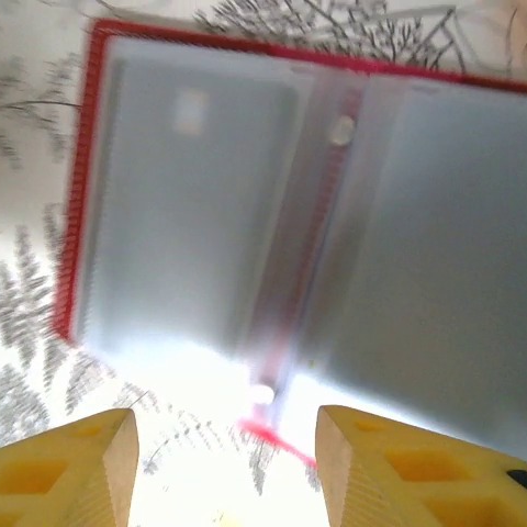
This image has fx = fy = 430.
Question: If we only count the gripper's forward direction, how far is the open card holder @ column 198, row 220 from the fingertips, in inches? Leave out the unit.
Answer: 1.9

Question: What's the vertical misalignment between the gripper heading and the open card holder @ column 198, row 220, seen in the wrist cam, in inches? Leave out the unit. Use signs: + is up.
Answer: +1.2

Question: how much to nudge the hand left or right for the open card holder @ column 198, row 220
[inches] Leave out the unit. Positive means right.
Answer: -0.3

